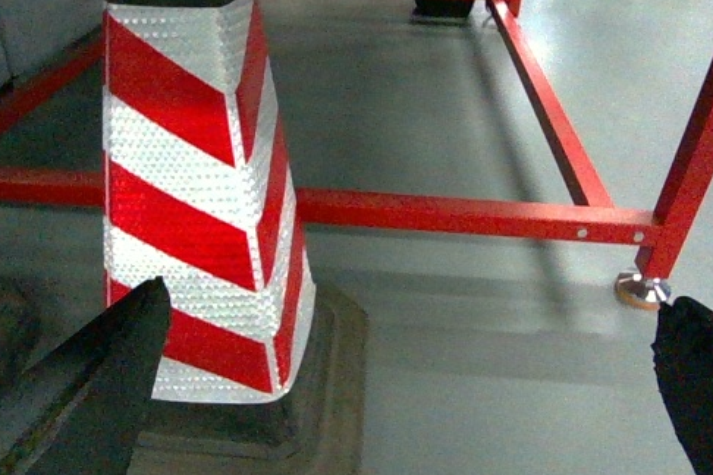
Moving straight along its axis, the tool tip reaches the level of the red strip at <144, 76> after 372 millimeters.
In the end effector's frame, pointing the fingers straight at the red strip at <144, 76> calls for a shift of 177 millimeters left and 109 millimeters down.
